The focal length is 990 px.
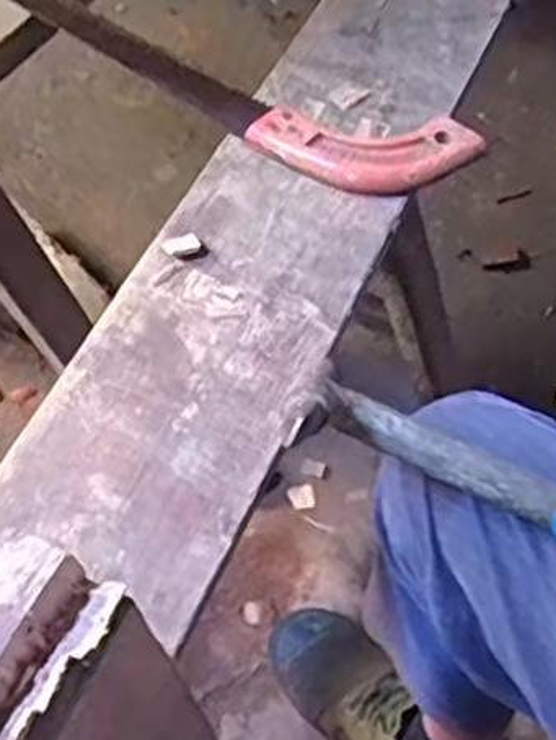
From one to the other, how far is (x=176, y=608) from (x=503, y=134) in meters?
1.033

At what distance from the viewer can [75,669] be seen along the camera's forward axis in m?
0.283

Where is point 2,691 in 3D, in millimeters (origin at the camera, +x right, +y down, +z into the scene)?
(-78, 91, 279)

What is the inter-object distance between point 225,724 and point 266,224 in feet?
1.662

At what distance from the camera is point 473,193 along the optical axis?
1.324m

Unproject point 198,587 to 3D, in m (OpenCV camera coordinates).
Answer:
(-0.041, 0.112, 0.507)

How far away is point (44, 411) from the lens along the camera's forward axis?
0.554 meters

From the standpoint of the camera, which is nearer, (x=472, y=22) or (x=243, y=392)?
(x=243, y=392)

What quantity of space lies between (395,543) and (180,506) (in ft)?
0.400

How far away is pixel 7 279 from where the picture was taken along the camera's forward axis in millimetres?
839

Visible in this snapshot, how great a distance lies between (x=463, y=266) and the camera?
122.1 centimetres

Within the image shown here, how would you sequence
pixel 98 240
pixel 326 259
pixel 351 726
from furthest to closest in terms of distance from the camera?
pixel 98 240 > pixel 351 726 > pixel 326 259

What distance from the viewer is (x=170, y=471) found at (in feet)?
1.777

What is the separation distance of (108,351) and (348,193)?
0.628 feet

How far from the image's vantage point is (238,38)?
56.44 inches

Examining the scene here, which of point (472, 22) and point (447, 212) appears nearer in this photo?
point (472, 22)

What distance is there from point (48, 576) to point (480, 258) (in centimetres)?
102.2

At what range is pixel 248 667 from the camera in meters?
0.941

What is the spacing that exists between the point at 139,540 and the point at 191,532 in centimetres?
2.8

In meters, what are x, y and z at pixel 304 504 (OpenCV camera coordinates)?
(0.028, 0.142, 1.044)

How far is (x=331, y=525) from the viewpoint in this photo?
1.034m

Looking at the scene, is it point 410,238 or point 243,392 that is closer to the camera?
point 243,392

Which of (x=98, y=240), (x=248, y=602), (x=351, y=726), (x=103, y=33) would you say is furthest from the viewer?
(x=98, y=240)
